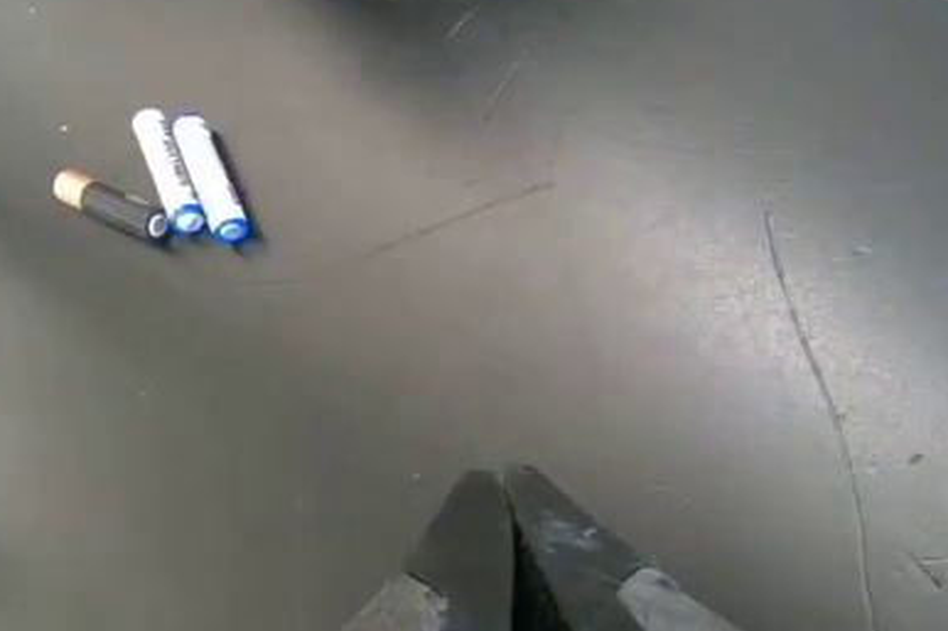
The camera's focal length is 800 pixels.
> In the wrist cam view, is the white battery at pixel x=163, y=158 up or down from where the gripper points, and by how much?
Up 3 centimeters
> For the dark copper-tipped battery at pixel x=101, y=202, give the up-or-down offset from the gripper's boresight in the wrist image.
Up 2 centimeters
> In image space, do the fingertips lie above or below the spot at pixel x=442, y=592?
Above
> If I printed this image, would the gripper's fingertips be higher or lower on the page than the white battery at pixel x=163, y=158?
Lower
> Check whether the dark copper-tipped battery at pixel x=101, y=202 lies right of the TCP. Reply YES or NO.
NO
